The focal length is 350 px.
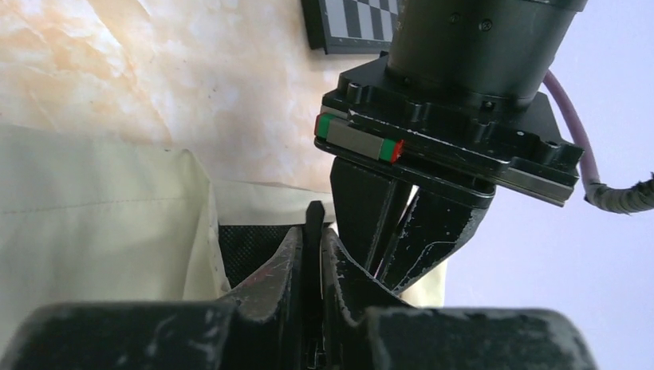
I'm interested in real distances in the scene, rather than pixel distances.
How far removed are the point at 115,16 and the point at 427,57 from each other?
141 mm

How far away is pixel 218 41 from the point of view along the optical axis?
21.1cm

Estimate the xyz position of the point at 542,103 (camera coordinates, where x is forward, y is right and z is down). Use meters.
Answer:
(0.139, 0.087, -0.033)

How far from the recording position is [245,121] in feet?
0.759

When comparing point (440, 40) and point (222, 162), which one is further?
point (222, 162)

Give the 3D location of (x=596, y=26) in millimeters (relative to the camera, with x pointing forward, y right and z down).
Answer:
(453, 355, -209)

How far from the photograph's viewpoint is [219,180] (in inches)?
8.22

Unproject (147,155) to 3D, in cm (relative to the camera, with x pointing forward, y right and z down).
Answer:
(16.2, -8.5, -1.4)

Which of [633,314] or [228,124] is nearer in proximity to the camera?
[228,124]

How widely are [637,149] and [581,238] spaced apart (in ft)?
0.443

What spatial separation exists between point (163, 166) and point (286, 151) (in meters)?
0.115

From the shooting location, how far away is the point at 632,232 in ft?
1.498

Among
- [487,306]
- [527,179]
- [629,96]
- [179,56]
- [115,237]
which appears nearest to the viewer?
[527,179]

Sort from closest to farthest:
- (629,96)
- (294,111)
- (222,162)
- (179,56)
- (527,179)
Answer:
(527,179)
(179,56)
(222,162)
(294,111)
(629,96)

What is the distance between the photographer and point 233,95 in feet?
0.729

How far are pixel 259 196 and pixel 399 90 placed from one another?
14.6 centimetres

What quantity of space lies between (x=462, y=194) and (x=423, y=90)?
41mm

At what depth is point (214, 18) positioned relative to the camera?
0.687ft

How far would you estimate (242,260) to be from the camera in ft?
0.720

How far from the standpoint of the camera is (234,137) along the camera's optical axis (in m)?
0.222

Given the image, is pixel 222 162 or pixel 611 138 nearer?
pixel 222 162

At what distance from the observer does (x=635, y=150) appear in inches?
17.59

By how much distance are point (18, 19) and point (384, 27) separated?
37.1 centimetres
